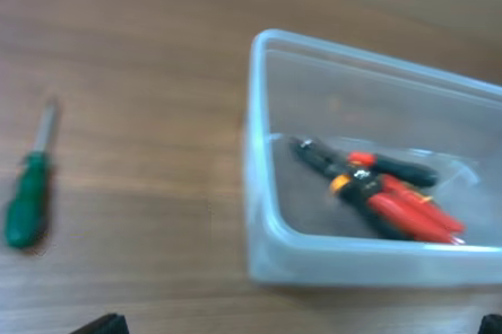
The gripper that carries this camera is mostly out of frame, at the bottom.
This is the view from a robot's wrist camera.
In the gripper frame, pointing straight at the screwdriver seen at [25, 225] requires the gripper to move down.
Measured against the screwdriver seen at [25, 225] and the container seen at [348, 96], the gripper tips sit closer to the screwdriver.
